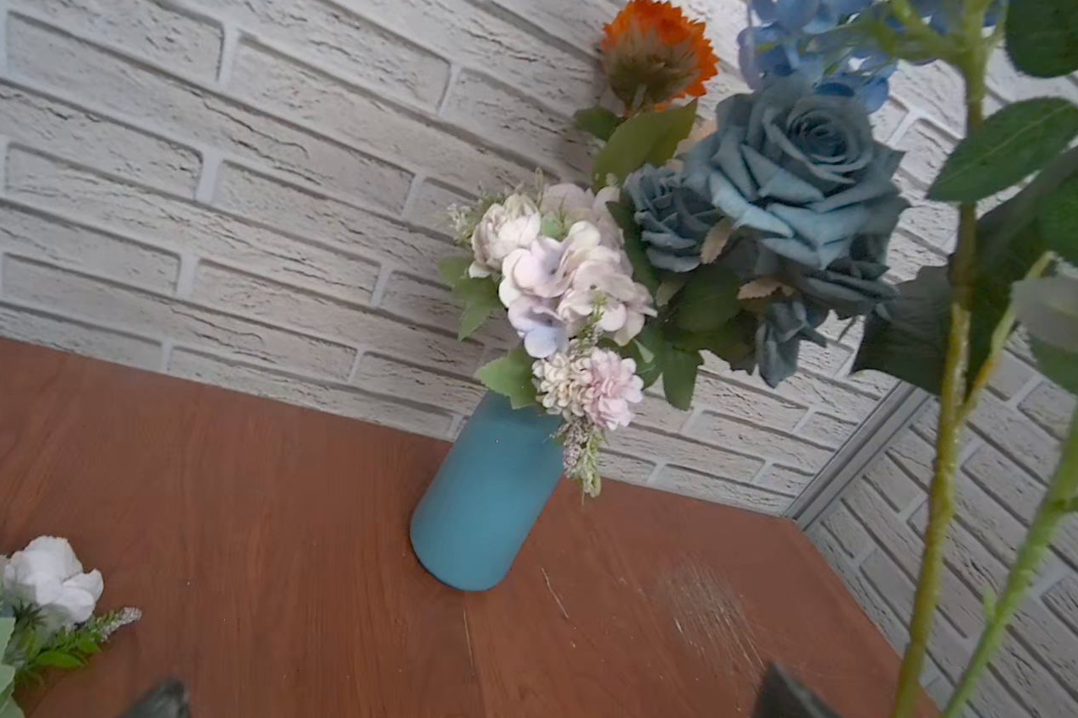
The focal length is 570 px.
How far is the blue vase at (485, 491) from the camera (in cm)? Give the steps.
Physical size ≈ 8.8 cm
Edge pixels: (441, 466), (536, 520)
Size in pixels = √((536 − 441)² + (520 − 466)²) = 109 px
Depth = focal length × physical size ÷ size in pixels = 570 × 8.8 ÷ 109 = 46.0 cm
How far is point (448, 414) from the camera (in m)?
0.68
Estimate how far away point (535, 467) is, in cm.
43.7
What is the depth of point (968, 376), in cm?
24.4
